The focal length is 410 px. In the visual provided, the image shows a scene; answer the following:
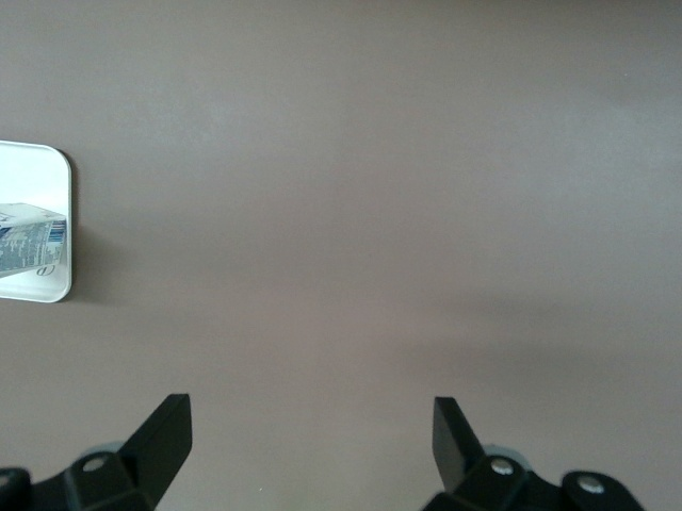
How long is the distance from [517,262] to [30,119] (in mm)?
693

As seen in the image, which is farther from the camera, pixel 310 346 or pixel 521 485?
pixel 310 346

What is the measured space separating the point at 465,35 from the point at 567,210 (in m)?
0.265

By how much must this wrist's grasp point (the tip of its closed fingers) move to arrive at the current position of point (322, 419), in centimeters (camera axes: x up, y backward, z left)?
(-18.3, -44.9, 2.1)

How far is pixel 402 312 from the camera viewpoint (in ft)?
1.908

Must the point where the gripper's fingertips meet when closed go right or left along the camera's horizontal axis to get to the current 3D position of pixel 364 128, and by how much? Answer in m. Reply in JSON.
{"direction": "right", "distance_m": 0.039}

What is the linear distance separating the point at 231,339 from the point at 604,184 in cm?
55.6

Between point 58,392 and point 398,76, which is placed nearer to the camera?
point 398,76

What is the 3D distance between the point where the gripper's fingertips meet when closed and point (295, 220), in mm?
420

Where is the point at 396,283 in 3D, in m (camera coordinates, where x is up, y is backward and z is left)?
(-0.037, -0.575, -0.074)

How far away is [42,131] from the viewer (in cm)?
55.8

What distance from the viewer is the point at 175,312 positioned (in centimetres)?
59.4

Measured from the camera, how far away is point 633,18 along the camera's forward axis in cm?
51.0

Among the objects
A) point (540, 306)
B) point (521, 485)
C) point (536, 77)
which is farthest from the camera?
point (540, 306)

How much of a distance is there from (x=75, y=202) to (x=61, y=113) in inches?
4.75

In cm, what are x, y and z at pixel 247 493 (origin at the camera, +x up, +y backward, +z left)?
(-36.9, -63.8, 15.0)

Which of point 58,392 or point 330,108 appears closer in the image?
point 330,108

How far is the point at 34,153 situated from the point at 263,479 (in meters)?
0.576

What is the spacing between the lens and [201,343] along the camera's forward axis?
600mm

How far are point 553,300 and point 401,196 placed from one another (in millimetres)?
258

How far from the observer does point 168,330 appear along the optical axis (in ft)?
1.965

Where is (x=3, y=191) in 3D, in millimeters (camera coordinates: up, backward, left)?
(92, -569, 474)

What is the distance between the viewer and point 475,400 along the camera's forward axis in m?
0.599

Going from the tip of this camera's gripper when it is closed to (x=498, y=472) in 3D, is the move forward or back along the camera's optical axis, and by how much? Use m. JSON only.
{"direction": "back", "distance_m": 0.062}

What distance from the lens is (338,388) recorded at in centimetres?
60.4

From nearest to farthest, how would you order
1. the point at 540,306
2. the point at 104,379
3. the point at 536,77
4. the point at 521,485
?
the point at 521,485, the point at 536,77, the point at 540,306, the point at 104,379

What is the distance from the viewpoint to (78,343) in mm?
607
